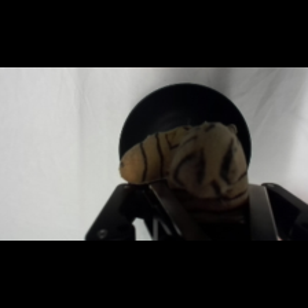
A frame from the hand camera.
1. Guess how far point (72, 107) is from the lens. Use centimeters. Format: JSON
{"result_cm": 28.9}
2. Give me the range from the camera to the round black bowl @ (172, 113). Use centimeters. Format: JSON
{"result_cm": 27.1}
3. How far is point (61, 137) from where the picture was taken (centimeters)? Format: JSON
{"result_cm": 29.9}
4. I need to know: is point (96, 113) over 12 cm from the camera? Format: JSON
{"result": true}
